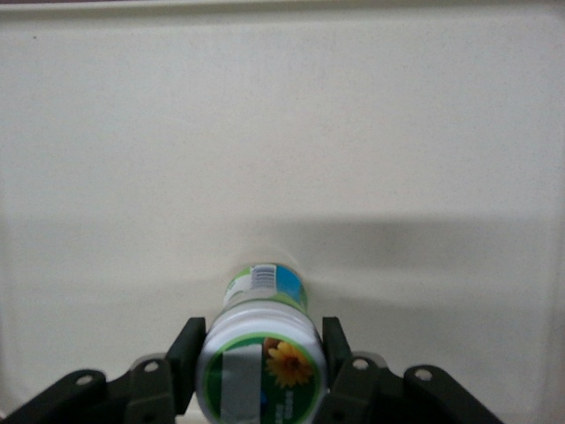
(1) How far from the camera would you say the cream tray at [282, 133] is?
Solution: Approx. 8.0 inches.
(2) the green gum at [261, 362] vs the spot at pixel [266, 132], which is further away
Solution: The spot at pixel [266, 132].
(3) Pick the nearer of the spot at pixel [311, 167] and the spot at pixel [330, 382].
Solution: The spot at pixel [330, 382].
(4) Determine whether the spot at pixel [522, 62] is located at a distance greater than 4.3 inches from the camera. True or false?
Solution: True.
